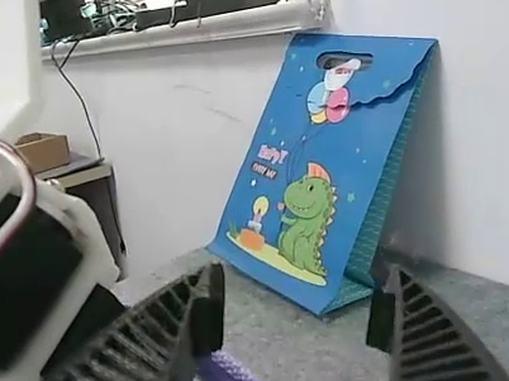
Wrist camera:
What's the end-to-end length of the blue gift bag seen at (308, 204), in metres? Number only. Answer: 0.26
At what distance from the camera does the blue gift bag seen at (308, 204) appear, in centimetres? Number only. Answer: 54
